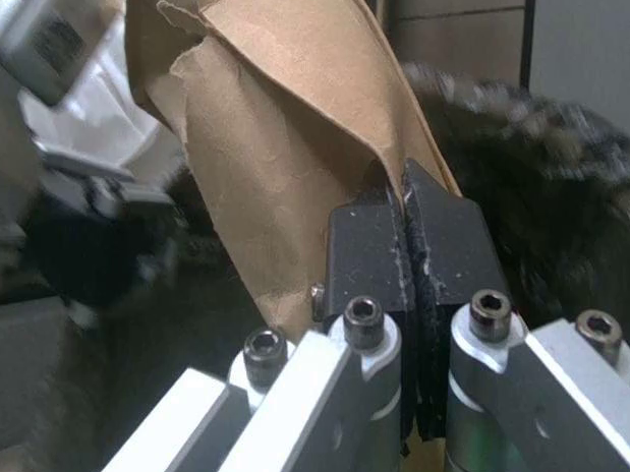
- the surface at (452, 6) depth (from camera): 100 cm.
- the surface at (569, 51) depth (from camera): 80 cm.
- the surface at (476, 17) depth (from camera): 96 cm.
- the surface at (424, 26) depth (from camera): 108 cm.
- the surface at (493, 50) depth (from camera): 94 cm.
